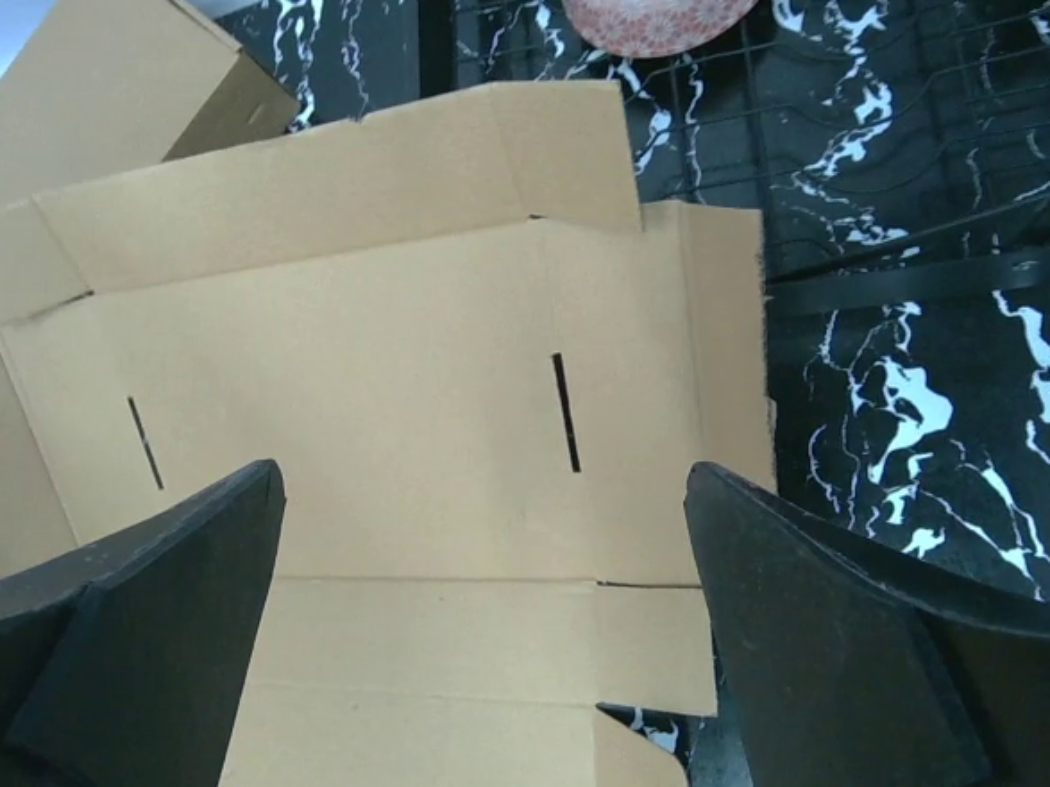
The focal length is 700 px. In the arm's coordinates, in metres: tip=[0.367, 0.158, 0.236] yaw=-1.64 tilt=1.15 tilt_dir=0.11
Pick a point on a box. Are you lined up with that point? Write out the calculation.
Box: at (374, 362)
Spot straight below the gripper: (640, 525)
Gap right in the image ~ -0.118 m
Gap up in the image ~ 0.079 m
Image right, in the arm's axes = (cos(yaw), sin(yaw)) = (cos(-1.64), sin(-1.64)) = (-0.069, -0.998)
Image up, in the arm's axes = (-sin(yaw), cos(yaw)) = (0.998, -0.069)
Move = gap right * image right + gap up * image up = -0.118 * (-0.069, -0.998) + 0.079 * (0.998, -0.069) = (0.087, 0.112) m
New position = tip + move = (0.367, 0.158) + (0.087, 0.112) = (0.454, 0.270) m
Distance to move = sqrt(0.087**2 + 0.112**2) = 0.142 m
Lined up (within 0.02 m)? 0.142 >= 0.02, so no
